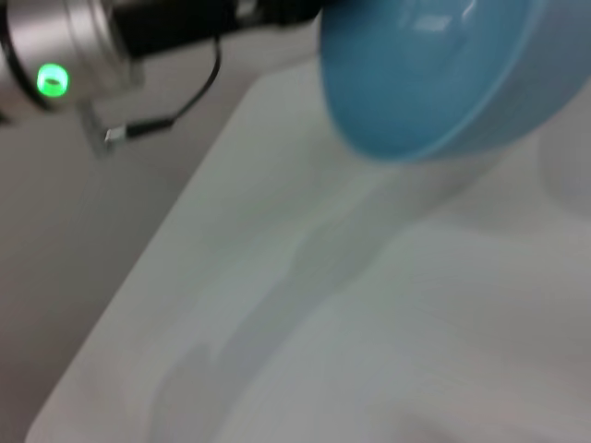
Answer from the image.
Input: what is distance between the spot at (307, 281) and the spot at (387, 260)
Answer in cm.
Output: approx 7.8 cm
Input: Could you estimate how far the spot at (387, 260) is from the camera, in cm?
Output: Maybe 38.9 cm.
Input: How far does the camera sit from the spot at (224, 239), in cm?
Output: 58.4 cm, roughly.
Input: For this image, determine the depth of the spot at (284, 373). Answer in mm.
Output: Looks like 398 mm.
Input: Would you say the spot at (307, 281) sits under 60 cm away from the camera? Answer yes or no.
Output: yes
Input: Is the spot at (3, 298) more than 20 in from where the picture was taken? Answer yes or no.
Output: yes
